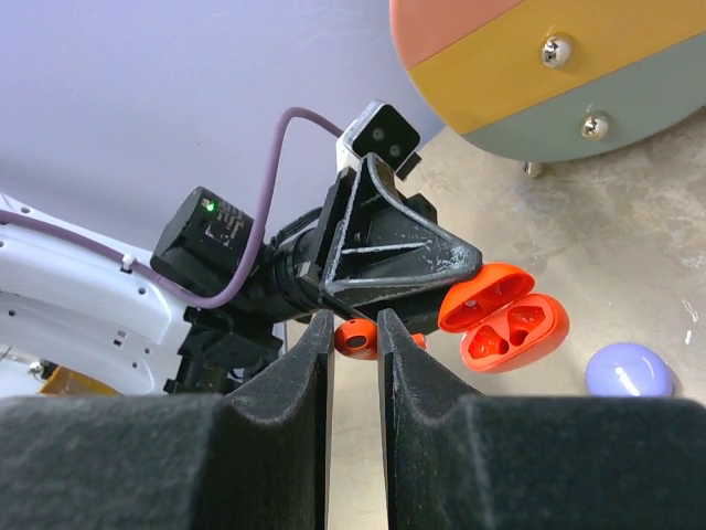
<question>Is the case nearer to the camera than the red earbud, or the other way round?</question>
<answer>That's the red earbud.</answer>
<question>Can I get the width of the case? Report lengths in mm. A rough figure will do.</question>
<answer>That'd be about 42mm.</answer>
